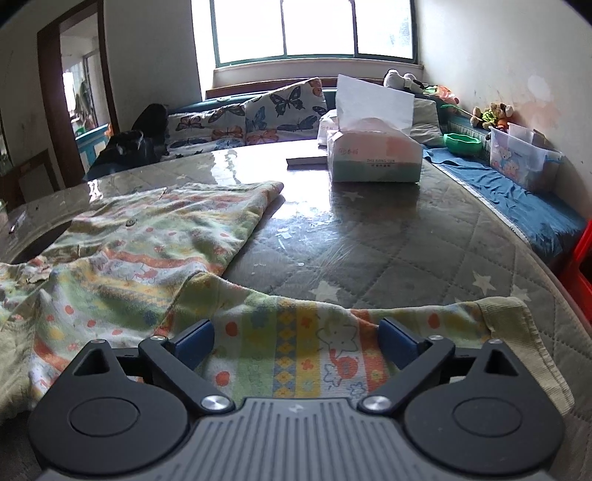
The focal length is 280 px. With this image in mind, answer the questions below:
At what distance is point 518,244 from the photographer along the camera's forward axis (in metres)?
0.218

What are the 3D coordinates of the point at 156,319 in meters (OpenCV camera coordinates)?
(-0.094, 0.042, 0.164)

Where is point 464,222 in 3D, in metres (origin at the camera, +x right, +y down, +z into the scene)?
(0.184, -0.038, 0.257)

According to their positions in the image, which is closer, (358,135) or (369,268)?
(369,268)

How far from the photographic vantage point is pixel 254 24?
77.08 inches

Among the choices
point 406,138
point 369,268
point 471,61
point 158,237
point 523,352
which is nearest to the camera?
point 523,352

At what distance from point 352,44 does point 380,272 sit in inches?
115.01

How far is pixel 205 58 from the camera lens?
1.816 metres

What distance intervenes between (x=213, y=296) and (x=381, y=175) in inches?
10.38

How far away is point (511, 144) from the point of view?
1.047 metres

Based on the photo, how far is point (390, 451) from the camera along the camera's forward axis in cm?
3.7

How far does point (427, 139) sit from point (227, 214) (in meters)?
1.763

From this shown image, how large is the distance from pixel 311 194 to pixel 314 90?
5.529 ft

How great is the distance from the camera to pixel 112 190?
1.434 feet

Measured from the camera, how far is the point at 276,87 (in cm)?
194.6

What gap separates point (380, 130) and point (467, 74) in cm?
216.2

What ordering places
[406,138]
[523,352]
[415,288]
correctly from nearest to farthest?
[523,352] → [415,288] → [406,138]

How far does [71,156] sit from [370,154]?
9.780 feet

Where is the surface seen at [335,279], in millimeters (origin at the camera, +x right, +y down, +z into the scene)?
(29, 17, 202)

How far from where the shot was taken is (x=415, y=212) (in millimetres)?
276

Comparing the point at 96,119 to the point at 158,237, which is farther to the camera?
the point at 96,119

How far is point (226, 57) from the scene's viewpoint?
2.146 metres

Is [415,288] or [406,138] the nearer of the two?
[415,288]
